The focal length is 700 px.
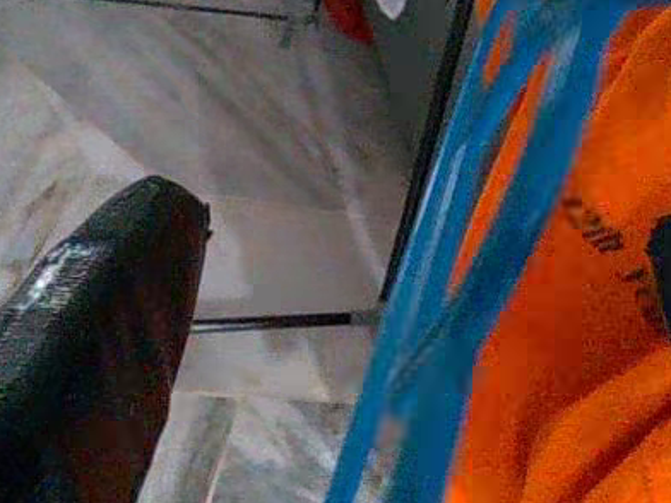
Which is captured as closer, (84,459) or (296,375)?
(84,459)

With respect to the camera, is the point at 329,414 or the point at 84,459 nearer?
the point at 84,459

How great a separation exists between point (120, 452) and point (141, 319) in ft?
0.044

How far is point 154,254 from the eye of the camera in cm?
8.0

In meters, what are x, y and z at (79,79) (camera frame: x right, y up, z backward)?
(-0.377, 0.254, -1.016)

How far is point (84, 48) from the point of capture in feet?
3.451

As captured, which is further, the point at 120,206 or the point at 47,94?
the point at 47,94

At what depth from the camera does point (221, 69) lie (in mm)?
1109

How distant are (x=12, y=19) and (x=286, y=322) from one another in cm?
63.9

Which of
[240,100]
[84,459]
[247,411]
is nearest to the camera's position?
[84,459]

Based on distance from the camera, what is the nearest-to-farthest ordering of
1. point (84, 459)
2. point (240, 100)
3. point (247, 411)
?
point (84, 459) < point (247, 411) < point (240, 100)

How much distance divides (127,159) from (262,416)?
1.317 ft

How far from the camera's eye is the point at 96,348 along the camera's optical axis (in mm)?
66

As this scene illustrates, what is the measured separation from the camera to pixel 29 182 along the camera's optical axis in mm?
907

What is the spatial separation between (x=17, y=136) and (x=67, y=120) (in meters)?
0.068

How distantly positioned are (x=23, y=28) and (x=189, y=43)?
0.813 ft

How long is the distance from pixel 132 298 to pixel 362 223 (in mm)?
943

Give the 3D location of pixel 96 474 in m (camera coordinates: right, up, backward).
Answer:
(-0.023, -0.021, -0.068)

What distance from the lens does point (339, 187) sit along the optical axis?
1039 millimetres

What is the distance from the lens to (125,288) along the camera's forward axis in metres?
0.072

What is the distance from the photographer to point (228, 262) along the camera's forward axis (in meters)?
0.918

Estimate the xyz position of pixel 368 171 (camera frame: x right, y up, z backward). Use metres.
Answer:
(0.053, 0.125, -1.072)

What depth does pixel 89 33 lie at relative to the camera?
1.073 m
